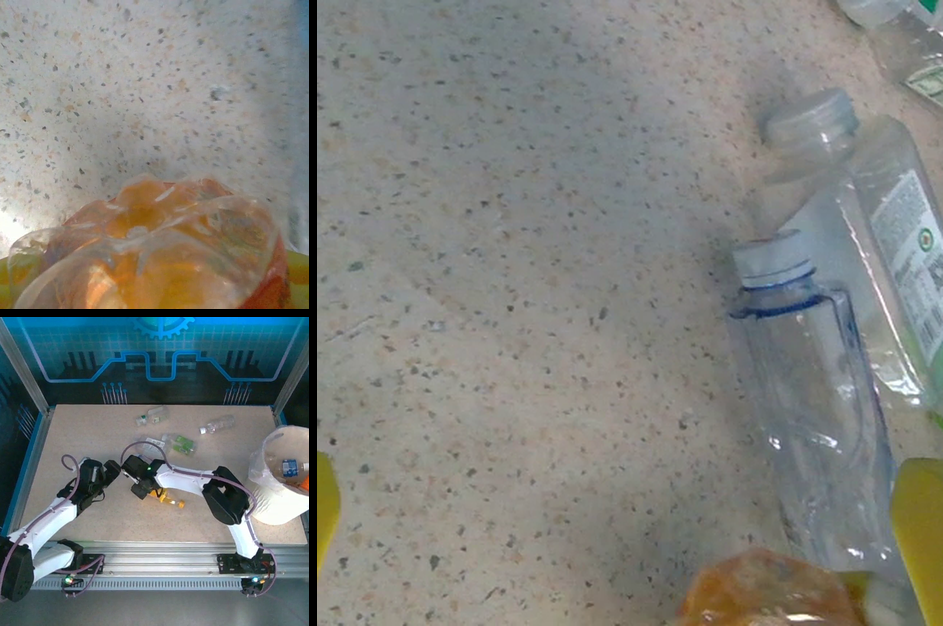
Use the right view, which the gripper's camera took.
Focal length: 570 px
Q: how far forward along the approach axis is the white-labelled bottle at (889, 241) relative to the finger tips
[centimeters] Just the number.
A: 18.4
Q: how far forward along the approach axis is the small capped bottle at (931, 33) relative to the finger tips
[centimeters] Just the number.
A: 31.6
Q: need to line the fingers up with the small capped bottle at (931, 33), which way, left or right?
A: right
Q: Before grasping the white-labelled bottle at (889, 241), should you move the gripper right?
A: Yes.
